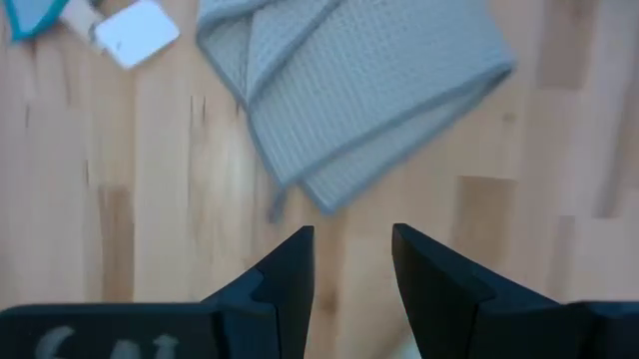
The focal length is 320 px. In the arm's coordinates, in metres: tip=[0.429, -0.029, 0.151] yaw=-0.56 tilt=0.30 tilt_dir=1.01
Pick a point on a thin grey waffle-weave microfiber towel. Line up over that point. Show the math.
Thin grey waffle-weave microfiber towel: at (353, 75)
Going straight down, the gripper lands at: (336, 196)
Offset right in the picture ≈ 0.014 m
Offset up in the picture ≈ 0.095 m
Picture right, in the arm's axes = (cos(yaw), sin(yaw)) = (cos(-0.56), sin(-0.56)) = (0.847, -0.531)
Picture up, in the arm's axes = (-sin(yaw), cos(yaw)) = (0.531, 0.847)
Move = offset right × picture right + offset up × picture up = 0.014 × (0.847, -0.531) + 0.095 × (0.531, 0.847) = (0.062, 0.073) m
Goal = tip + move = (0.429, -0.029) + (0.062, 0.073) = (0.491, 0.044) m
Distance to move = √(0.062² + 0.073²) = 0.096 m
Lined up to begin with (within 0.02 m)? 0.096 ≥ 0.02, so no
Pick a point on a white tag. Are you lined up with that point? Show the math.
White tag: at (134, 34)
Going straight down, the gripper lands at: (336, 196)
Offset right in the picture ≈ -0.153 m
Offset up in the picture ≈ 0.125 m
Picture right, in the arm's axes = (cos(yaw), sin(yaw)) = (cos(-0.56), sin(-0.56)) = (0.847, -0.531)
Picture up, in the arm's axes = (-sin(yaw), cos(yaw)) = (0.531, 0.847)
Move = offset right × picture right + offset up × picture up = -0.153 × (0.847, -0.531) + 0.125 × (0.531, 0.847) = (-0.063, 0.187) m
Goal = tip + move = (0.429, -0.029) + (-0.063, 0.187) = (0.366, 0.158) m
Distance to move = √((-0.063)² + 0.187²) = 0.197 m
Lined up (within 0.02 m)? 0.197 ≥ 0.02, so no
